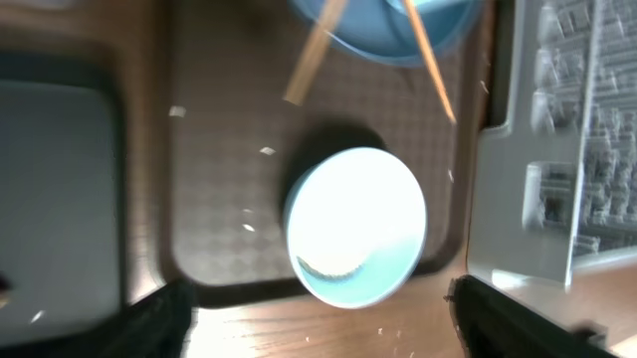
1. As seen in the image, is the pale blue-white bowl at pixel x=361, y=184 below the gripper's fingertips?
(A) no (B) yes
(A) no
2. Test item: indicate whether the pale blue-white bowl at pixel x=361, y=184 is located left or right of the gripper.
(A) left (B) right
(B) right
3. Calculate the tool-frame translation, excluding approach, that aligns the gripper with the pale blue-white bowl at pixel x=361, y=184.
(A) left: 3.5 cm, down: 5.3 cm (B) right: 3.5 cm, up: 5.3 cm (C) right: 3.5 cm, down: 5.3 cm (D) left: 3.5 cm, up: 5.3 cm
(C) right: 3.5 cm, down: 5.3 cm
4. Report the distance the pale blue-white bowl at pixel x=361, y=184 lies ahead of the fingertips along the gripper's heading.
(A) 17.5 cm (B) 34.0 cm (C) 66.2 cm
(A) 17.5 cm
